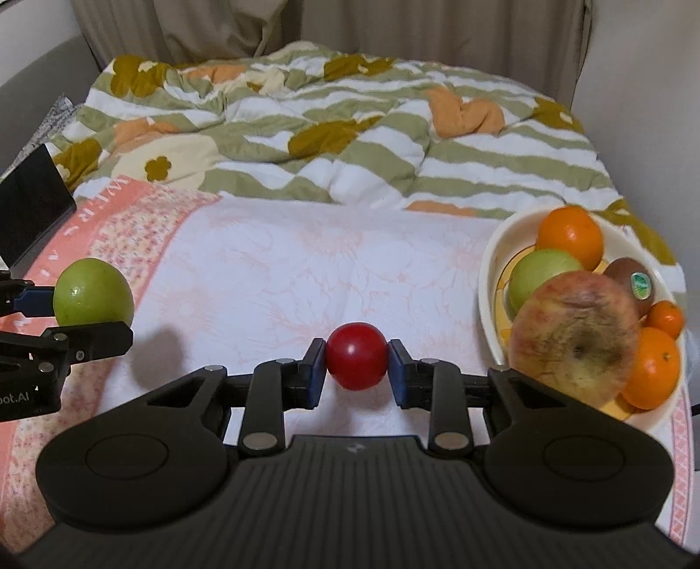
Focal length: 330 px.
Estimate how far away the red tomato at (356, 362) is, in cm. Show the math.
Real size ≈ 2.9 cm
Edges: (356, 322), (356, 390)
Size in the image = 390 - 322 = 68 px
Distance = focal length · real size / size in the image = 330 · 2.9 / 68 = 14.1 cm
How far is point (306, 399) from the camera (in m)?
0.096
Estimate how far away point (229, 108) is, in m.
0.755
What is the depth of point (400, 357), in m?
0.116
